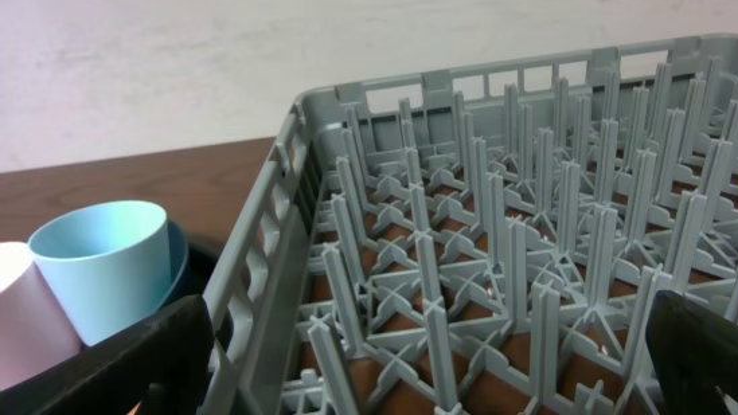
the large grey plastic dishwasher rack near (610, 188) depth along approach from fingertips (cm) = 26
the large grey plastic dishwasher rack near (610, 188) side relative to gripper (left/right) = right
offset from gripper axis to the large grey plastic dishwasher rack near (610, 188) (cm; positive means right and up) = 16, -10
